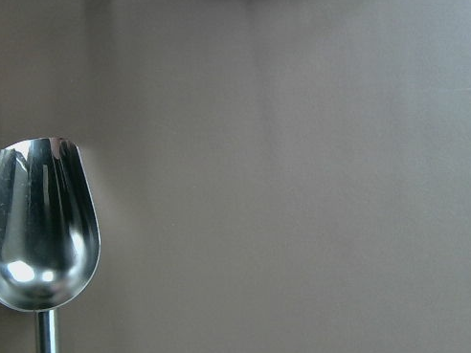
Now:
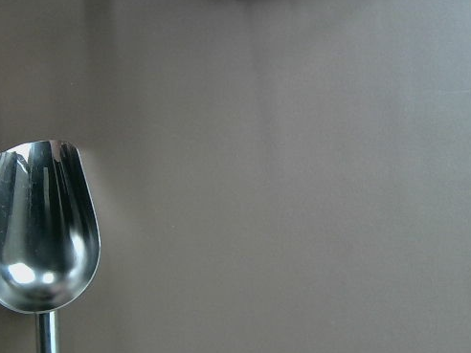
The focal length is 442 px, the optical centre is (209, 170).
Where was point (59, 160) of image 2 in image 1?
[59, 157]
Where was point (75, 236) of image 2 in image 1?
[74, 234]
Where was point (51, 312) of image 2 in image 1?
[50, 310]
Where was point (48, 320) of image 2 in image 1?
[47, 319]
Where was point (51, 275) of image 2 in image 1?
[50, 273]
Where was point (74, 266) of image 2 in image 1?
[73, 264]
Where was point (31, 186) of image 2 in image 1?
[30, 183]
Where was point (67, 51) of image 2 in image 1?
[67, 47]
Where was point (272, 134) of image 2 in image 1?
[273, 131]
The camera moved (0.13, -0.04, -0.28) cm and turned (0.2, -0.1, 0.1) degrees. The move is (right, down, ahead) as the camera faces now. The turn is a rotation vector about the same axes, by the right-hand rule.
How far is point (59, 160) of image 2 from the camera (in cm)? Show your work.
In image 1: (59, 157)
Lens distortion: small
Without the rotation = (59, 157) rotated by (-0.2, 0.1, -0.1) degrees = (60, 159)
Parallax in x = 60 - 59 = 1 px, too small to triangulate
Estimated depth ~ 38.9 cm
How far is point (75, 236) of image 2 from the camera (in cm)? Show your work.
In image 1: (74, 234)
Lens distortion: small
Without the rotation = (74, 234) rotated by (-0.2, 0.1, -0.1) degrees = (75, 236)
Parallax in x = 75 - 75 = 0 px, too small to triangulate
Estimated depth ~ 37.8 cm
